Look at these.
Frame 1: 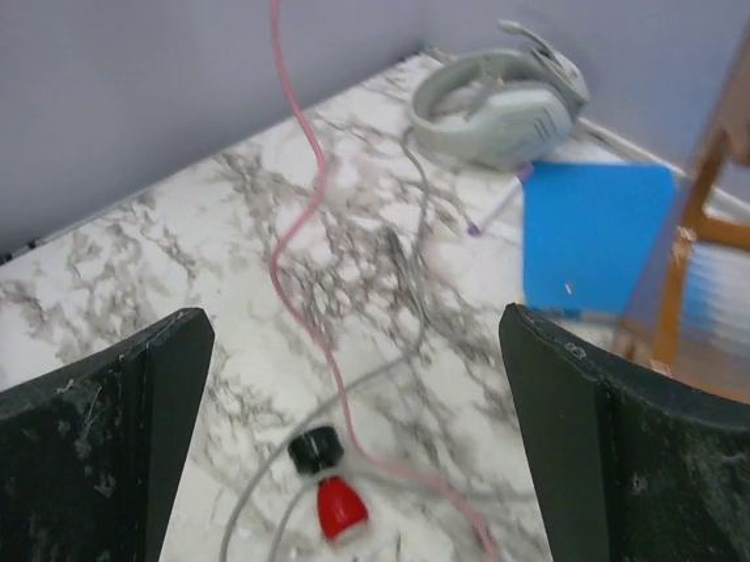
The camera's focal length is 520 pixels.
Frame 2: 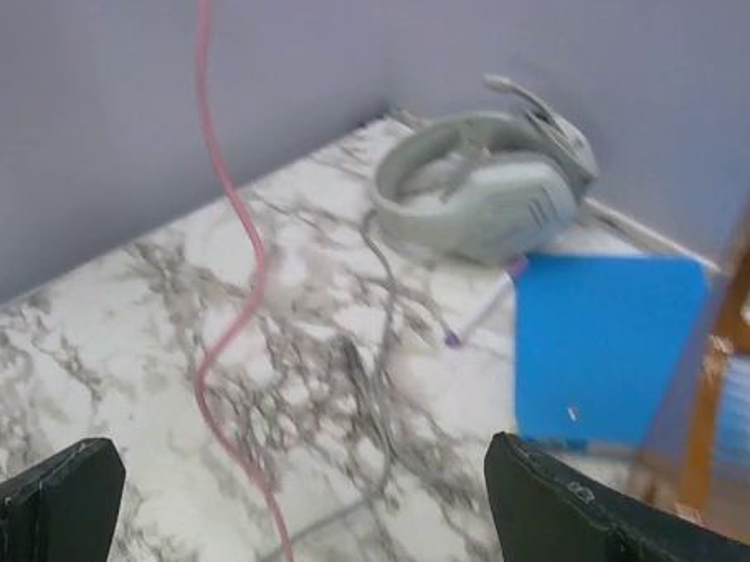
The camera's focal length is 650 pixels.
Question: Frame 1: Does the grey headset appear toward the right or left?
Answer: right

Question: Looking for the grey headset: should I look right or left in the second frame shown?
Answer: right

